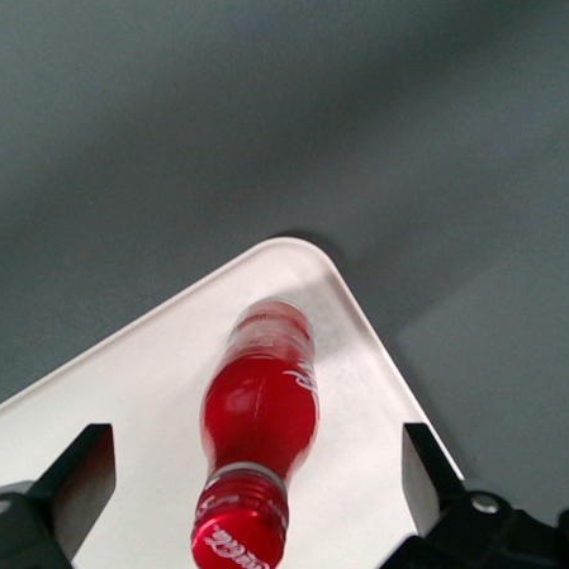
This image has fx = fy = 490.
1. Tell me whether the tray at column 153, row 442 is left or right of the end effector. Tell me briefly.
Left.
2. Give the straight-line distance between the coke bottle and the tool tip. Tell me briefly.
I estimate 2.3cm.
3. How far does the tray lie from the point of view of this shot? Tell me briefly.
Somewhere near 32.5cm.
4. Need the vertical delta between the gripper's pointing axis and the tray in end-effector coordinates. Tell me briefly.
Move 8.7cm down.
